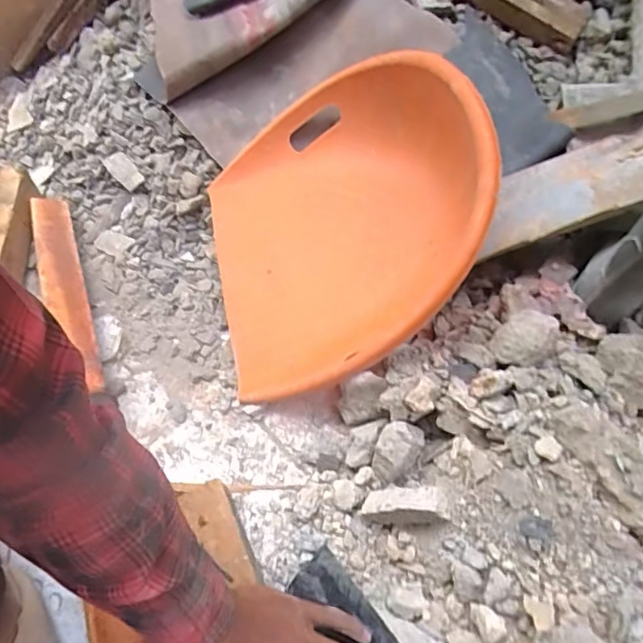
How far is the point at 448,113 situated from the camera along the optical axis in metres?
0.636

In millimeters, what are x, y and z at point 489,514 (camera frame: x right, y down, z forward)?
(153, 176, 481)

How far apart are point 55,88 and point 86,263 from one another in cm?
46.8

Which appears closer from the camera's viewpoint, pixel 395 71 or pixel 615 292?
pixel 615 292

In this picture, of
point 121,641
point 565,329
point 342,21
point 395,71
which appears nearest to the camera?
point 121,641

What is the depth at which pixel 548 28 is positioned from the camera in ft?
2.705

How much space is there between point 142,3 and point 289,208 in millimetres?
642

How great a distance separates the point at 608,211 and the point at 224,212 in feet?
1.750

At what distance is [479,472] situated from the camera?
1.629ft

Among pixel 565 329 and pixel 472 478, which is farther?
pixel 565 329

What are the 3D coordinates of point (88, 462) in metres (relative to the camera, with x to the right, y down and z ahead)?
(-0.141, 0.085, 0.317)

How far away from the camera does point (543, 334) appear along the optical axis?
21.00 inches

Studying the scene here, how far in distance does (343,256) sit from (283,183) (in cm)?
17.5

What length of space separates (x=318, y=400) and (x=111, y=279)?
0.392m

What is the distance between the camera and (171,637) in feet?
1.277

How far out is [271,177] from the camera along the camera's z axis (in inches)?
32.18

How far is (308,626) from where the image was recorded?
43.4 centimetres

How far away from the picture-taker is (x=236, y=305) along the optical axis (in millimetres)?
738

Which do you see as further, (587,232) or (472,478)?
(587,232)

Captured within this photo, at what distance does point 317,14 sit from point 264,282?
469 millimetres

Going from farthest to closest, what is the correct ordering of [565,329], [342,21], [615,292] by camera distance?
[342,21]
[565,329]
[615,292]

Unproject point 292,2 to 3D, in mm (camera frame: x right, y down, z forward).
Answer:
(-46, -512, 843)

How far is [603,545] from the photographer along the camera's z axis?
44.0 centimetres
